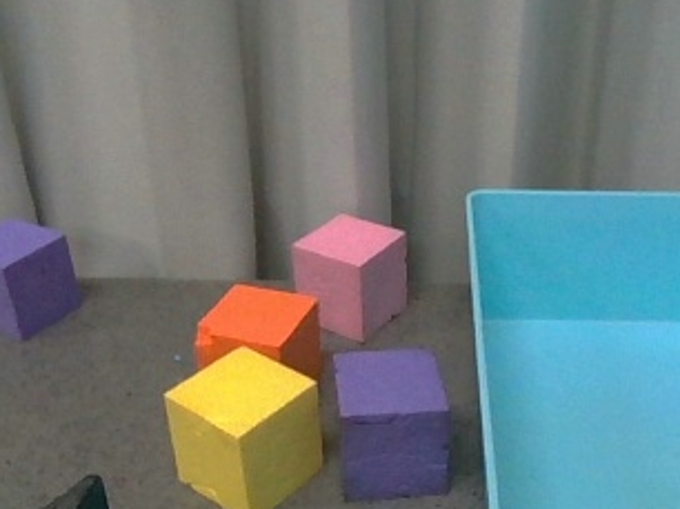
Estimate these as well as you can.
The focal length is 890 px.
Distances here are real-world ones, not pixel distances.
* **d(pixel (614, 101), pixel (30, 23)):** 43 cm
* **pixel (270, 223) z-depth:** 72 cm
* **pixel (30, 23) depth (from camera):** 65 cm
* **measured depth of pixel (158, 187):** 68 cm
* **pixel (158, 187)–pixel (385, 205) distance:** 17 cm
